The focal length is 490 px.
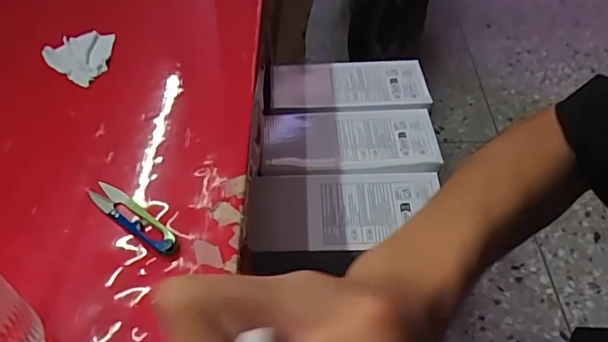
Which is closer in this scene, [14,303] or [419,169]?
[14,303]

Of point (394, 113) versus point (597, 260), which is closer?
point (394, 113)

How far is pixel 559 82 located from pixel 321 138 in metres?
0.987

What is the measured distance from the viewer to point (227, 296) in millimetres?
151

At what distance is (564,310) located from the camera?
1.040 metres

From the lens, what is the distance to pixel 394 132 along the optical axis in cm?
71.2

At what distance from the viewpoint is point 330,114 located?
2.389ft

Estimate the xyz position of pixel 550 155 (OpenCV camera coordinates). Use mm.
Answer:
(167, -11, 330)

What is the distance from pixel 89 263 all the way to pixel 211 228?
93 mm

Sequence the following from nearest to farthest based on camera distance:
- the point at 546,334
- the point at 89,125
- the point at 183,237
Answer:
the point at 183,237, the point at 89,125, the point at 546,334

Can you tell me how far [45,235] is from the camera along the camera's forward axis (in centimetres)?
37.4

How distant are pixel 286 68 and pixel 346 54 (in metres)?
0.879

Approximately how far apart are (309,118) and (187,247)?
39.8 cm

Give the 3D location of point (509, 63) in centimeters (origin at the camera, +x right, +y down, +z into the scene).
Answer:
(62.2, -32.6, 146.9)

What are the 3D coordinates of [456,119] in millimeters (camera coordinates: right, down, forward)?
(428, -144, 1369)

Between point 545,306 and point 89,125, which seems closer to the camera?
point 89,125

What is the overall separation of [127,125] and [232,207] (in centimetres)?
14.3

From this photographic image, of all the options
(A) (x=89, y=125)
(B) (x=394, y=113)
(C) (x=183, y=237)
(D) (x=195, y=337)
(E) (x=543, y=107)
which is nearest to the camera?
(D) (x=195, y=337)

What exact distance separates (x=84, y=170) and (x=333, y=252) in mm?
298

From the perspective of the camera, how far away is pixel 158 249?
14.27 inches

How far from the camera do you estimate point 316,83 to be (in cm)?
79.3

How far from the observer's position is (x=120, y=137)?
441 mm

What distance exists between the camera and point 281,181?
0.659 metres
